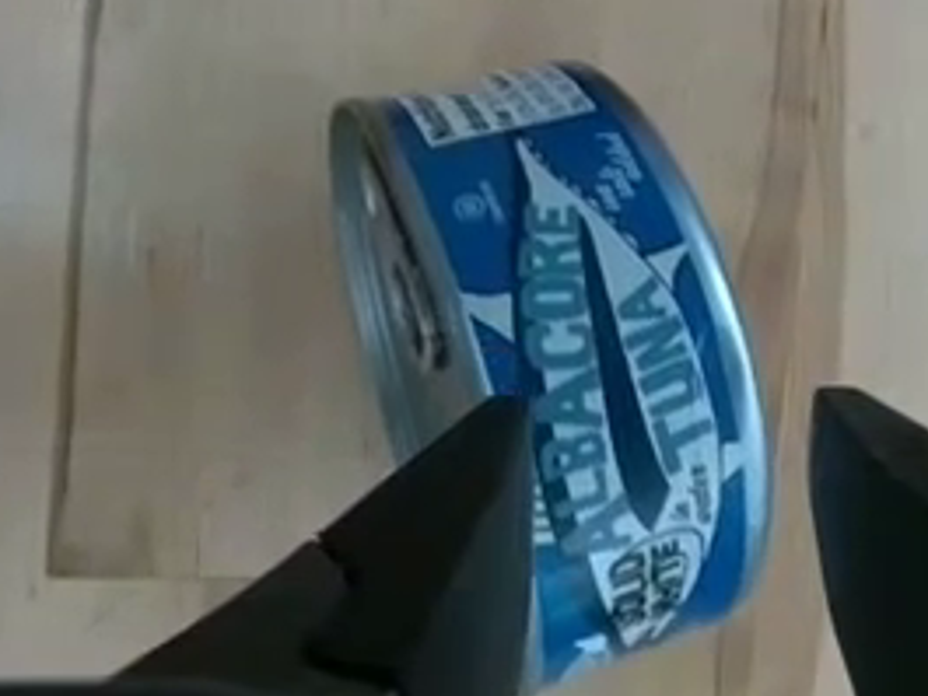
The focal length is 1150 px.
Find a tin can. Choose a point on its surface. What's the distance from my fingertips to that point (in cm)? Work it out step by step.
Where the fingertips would meet: pixel (698, 456), depth ≈ 10.9 cm
Tin can: pixel (541, 292), depth ≈ 12.3 cm
Forward = object depth - fingertip depth = 12.3 - 10.9 = 1.4 cm
Right of the fingertips ≈ -1.6 cm
Down from the fingertips ≈ -1.5 cm
Distance = √(forward² + right² + down²) = √(1.4² + (-1.6)² + (-1.5)²) = 2.6 cm
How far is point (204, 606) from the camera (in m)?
0.196
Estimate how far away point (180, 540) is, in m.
0.194
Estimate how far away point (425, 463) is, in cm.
8.9
